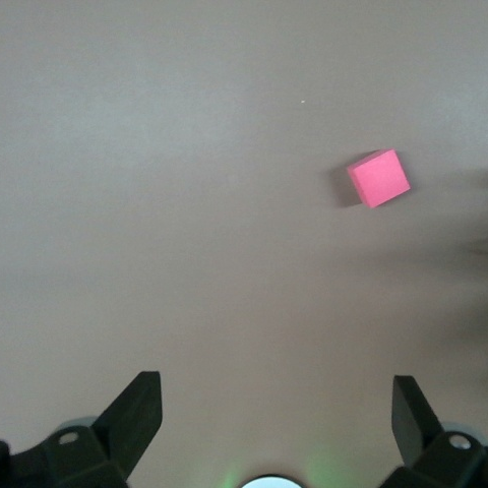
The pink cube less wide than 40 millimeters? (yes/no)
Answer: no
